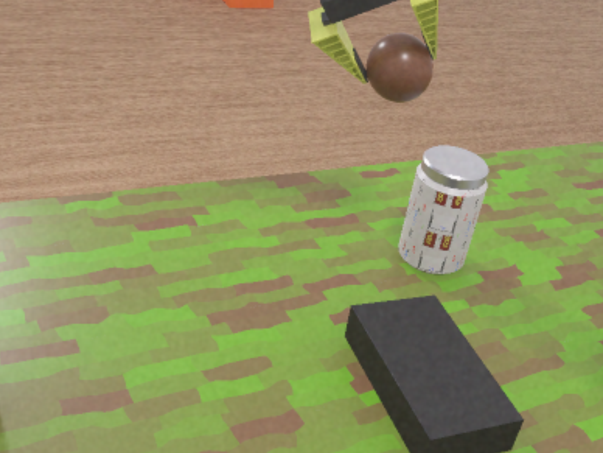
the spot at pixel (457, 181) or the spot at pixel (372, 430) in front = The spot at pixel (372, 430)
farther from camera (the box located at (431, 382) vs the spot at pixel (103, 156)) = The spot at pixel (103, 156)
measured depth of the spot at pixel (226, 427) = 681 millimeters
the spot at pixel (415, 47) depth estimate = 784 millimeters
